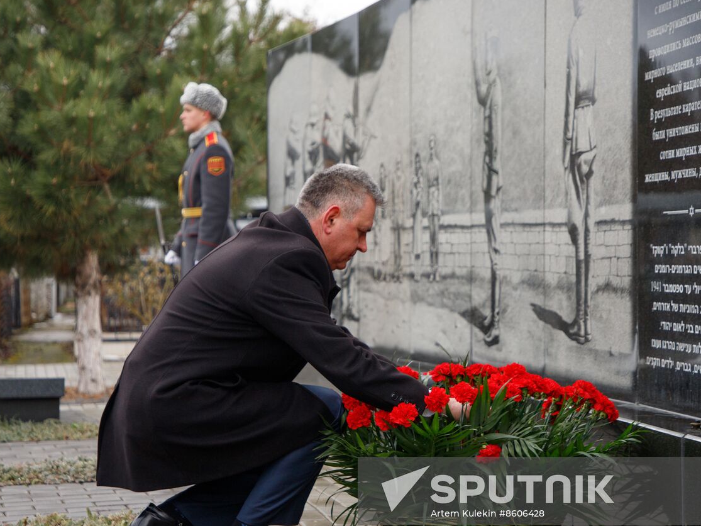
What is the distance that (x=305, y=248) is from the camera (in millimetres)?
3753

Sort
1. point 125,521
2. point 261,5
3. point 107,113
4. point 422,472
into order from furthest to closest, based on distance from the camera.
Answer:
1. point 261,5
2. point 107,113
3. point 125,521
4. point 422,472

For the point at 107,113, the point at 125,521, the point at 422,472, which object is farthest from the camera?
the point at 107,113

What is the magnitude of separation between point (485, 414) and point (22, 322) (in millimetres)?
18727

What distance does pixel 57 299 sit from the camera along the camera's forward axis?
30400 mm

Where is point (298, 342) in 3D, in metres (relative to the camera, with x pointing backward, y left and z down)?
(-3.66, 0.18, 0.27)

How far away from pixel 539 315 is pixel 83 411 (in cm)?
517

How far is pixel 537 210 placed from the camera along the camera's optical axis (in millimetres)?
5557

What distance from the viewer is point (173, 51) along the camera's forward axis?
35.2 ft

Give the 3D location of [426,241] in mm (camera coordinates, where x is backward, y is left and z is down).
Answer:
(-6957, -490, -140)

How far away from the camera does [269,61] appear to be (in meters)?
10.2

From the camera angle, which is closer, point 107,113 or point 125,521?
point 125,521

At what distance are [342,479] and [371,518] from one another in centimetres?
17

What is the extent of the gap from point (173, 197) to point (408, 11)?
3.80m

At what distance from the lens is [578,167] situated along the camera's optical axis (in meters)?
5.15

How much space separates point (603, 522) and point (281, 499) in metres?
1.17

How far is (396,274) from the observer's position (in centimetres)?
747

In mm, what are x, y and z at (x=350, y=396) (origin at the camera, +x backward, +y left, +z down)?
(-3805, 0, 472)

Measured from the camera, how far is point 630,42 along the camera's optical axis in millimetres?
4702

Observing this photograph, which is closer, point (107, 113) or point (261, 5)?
point (107, 113)

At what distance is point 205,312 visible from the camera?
3802 millimetres

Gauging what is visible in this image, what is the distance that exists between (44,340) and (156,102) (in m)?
10.2
